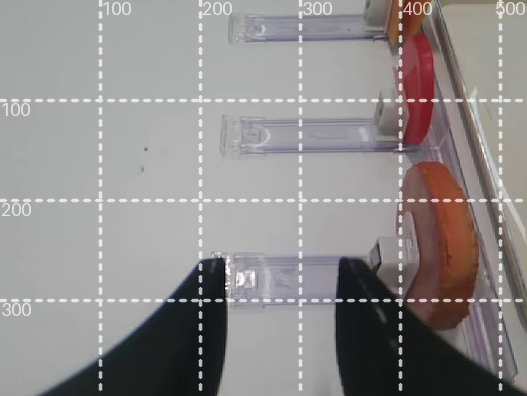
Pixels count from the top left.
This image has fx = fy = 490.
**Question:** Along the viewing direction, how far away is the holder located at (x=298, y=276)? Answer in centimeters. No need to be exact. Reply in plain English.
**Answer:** The depth is 33 centimeters.

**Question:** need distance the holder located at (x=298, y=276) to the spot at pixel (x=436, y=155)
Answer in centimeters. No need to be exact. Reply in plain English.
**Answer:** approx 14 centimeters

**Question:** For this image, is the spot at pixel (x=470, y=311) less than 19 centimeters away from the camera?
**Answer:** nope

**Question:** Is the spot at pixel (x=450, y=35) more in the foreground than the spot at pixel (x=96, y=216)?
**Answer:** nope

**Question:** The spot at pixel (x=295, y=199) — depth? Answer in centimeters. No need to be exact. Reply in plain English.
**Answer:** Around 36 centimeters.

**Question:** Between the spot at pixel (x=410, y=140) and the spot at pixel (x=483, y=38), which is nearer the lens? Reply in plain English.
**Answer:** The nearer one is the spot at pixel (x=410, y=140).

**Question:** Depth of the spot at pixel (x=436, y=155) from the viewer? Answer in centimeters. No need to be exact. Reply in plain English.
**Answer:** About 36 centimeters.

